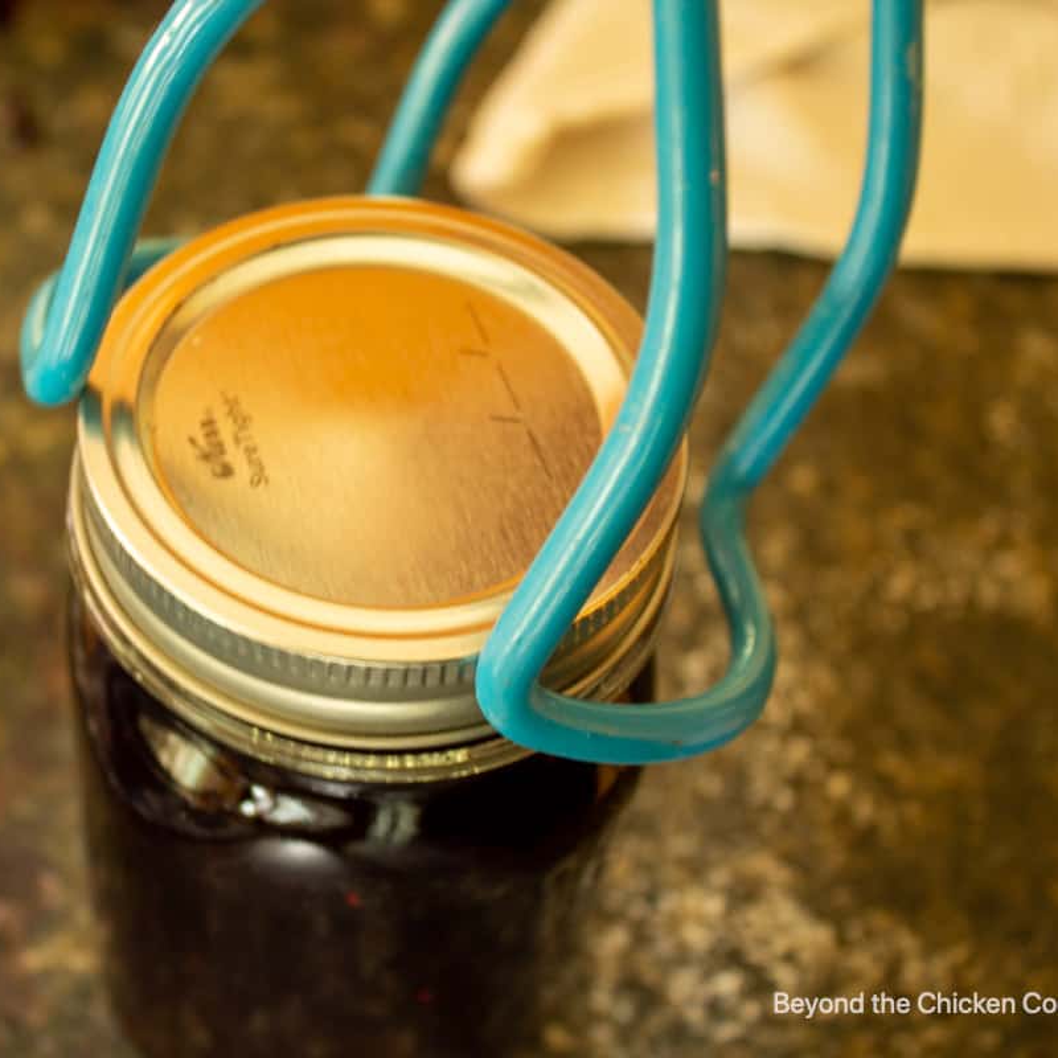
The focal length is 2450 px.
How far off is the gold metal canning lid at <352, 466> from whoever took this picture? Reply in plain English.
I'd estimate 29.2 cm.
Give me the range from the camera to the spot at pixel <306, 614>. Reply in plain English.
Maybe 27.7 cm.
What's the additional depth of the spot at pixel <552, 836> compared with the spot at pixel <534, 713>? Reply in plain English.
About 4.2 cm.
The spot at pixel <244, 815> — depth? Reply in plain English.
Approximately 30.5 cm.
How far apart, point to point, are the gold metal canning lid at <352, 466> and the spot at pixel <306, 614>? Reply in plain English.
I'd say 2.3 cm.
